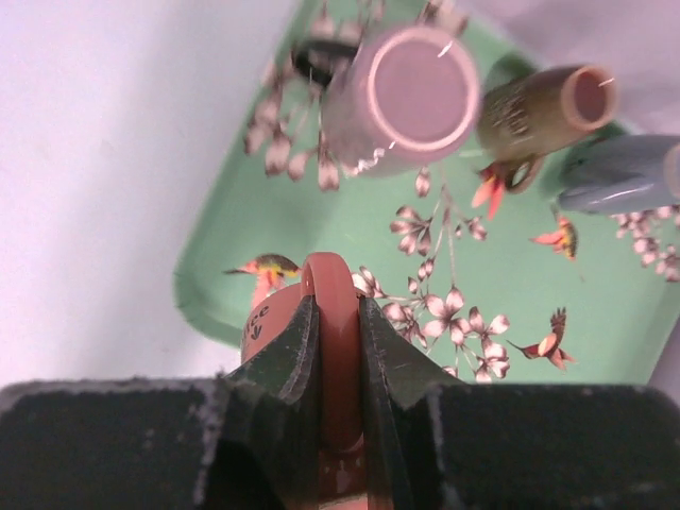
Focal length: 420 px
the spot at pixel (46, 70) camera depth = 10.8 in
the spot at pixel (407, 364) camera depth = 3.3 in
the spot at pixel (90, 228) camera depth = 11.5 in
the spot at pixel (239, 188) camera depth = 12.2 in
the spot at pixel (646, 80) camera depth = 13.6 in
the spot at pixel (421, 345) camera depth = 14.1 in
